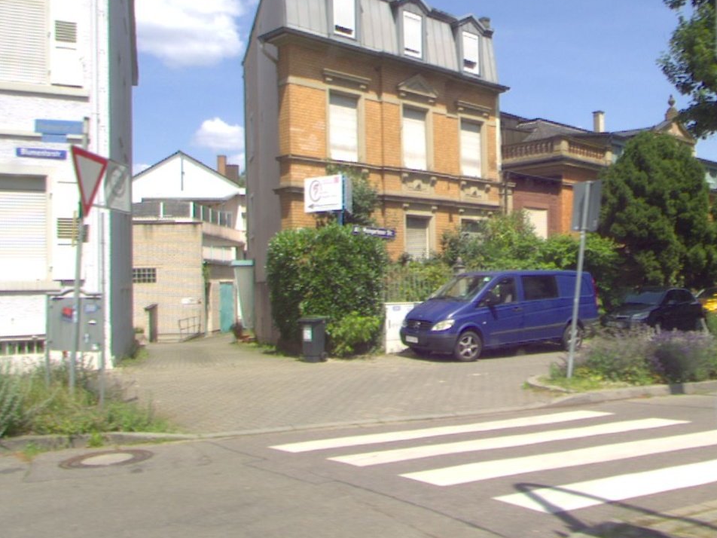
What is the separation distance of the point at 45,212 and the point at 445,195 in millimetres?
11985

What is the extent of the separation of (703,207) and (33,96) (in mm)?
20690

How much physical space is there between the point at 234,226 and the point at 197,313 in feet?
60.0

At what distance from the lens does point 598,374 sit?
10.8 m

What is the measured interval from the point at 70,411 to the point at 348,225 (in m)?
11.7

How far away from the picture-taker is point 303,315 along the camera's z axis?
16368 millimetres

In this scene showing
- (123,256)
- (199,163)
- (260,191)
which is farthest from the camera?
(199,163)

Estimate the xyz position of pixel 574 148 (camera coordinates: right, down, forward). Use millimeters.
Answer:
(8313, -4469, 27643)

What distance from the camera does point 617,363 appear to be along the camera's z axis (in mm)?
10837

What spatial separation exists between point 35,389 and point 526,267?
1345 cm

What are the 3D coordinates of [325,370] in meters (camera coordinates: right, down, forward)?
(-0.57, 1.83, 14.11)

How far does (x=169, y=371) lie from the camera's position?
47.7ft

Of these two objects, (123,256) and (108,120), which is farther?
(123,256)

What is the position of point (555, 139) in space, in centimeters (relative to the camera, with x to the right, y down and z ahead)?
(740, -469, 2703)

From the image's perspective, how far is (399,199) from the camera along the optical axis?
22011 mm

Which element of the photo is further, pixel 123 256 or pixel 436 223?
pixel 436 223

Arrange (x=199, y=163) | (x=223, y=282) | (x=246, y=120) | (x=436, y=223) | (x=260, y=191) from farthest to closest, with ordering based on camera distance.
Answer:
(x=199, y=163), (x=223, y=282), (x=246, y=120), (x=260, y=191), (x=436, y=223)

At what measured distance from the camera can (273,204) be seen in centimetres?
2314

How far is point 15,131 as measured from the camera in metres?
14.7

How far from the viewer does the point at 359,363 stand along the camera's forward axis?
49.9ft

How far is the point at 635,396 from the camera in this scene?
9.99 m

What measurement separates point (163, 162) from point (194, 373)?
60.6 m

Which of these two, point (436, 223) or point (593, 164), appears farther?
point (593, 164)
